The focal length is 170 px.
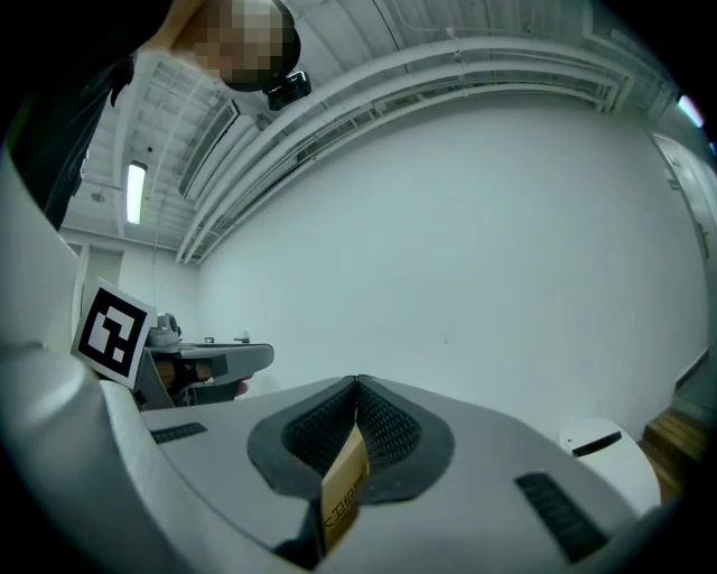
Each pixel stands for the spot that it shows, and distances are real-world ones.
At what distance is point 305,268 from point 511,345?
1.284 meters

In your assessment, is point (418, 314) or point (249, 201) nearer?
point (418, 314)

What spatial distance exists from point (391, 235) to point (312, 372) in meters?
0.984

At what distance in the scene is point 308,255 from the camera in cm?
118.6

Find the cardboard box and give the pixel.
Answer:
[344, 494]

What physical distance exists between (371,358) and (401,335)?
207 millimetres

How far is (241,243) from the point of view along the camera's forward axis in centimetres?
173.8

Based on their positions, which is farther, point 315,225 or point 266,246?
point 266,246

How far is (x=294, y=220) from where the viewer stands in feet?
4.398

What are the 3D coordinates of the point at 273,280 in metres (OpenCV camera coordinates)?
(-0.714, -0.041, 1.325)

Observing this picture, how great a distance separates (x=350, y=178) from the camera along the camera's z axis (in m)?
1.146

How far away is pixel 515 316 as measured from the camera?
59.1cm

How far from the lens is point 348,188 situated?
3.710ft

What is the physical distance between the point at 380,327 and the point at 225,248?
2.358 metres

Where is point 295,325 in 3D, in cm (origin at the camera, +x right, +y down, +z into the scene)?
(-45.3, 28.3, 113.5)

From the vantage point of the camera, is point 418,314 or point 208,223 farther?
point 208,223

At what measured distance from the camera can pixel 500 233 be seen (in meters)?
0.671

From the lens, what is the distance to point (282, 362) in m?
1.137
